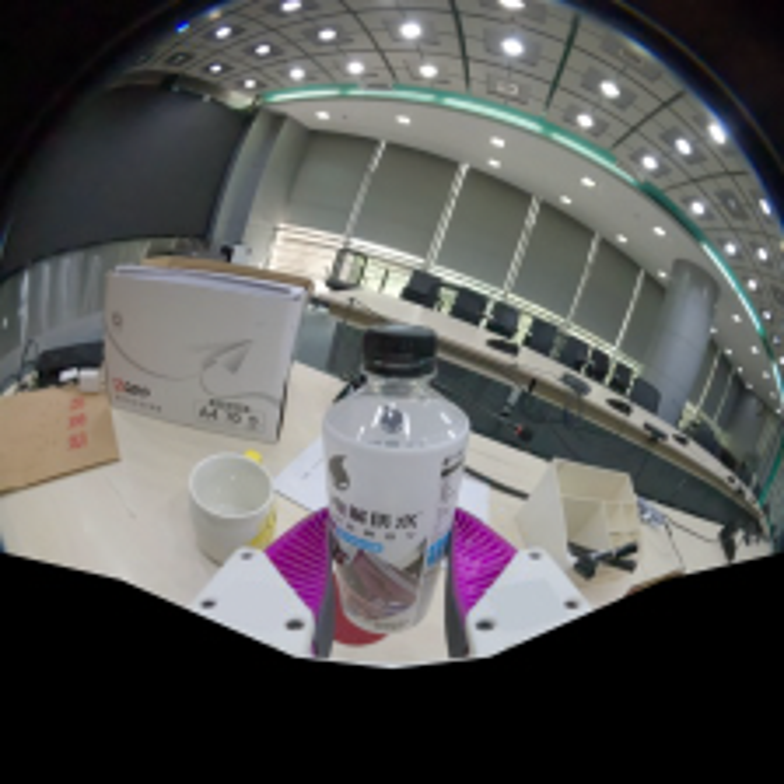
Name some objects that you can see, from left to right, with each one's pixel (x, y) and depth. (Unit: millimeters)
- white cardboard box: [211, 351], 338 mm
- white mug: [232, 505], 283 mm
- white paper sheet: [302, 481], 383 mm
- black office chair: [348, 267], 4529 mm
- black office chair: [421, 288], 4371 mm
- black office chair: [467, 306], 4414 mm
- black office chair: [505, 320], 4526 mm
- black office chair: [540, 334], 4402 mm
- black office chair: [572, 351], 4540 mm
- beige desk organizer: [582, 505], 370 mm
- black office chair: [596, 365], 4782 mm
- black office chair: [621, 379], 4767 mm
- black office chair: [642, 393], 2516 mm

